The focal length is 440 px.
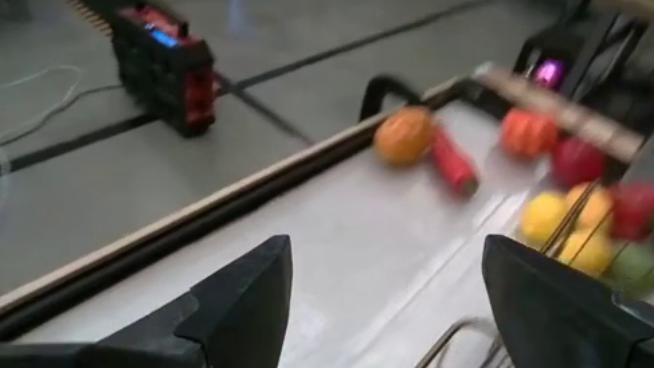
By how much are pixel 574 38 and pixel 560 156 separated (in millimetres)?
1881

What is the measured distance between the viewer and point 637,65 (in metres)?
2.439

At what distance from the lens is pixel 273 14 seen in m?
3.079

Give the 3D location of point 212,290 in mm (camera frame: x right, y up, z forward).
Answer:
(-20, -18, 76)

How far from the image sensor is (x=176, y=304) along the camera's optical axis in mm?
72

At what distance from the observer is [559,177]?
0.576 metres

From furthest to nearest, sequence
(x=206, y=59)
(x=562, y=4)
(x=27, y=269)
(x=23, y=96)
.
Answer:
(x=562, y=4) → (x=23, y=96) → (x=206, y=59) → (x=27, y=269)

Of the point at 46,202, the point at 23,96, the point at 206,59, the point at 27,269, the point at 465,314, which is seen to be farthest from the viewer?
the point at 23,96

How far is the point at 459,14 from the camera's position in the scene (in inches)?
142.24

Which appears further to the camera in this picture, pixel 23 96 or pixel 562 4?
pixel 562 4

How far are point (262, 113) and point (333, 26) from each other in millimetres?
1263

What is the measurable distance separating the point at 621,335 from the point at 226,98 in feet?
7.380

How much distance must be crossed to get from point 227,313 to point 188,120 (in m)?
1.878

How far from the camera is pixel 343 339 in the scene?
15.11 inches

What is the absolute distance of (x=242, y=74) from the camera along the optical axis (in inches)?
94.35

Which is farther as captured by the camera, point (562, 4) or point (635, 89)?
point (562, 4)

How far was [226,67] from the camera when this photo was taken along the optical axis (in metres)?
2.431

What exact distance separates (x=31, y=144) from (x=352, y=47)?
1.874m

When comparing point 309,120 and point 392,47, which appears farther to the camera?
point 392,47

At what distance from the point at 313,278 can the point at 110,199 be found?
55.06 inches

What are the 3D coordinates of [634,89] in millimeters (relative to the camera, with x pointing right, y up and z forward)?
(1820, 561, 2464)

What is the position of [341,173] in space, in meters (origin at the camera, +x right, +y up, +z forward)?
(0.019, 0.013, 0.551)

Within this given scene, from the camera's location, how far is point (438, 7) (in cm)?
368.0
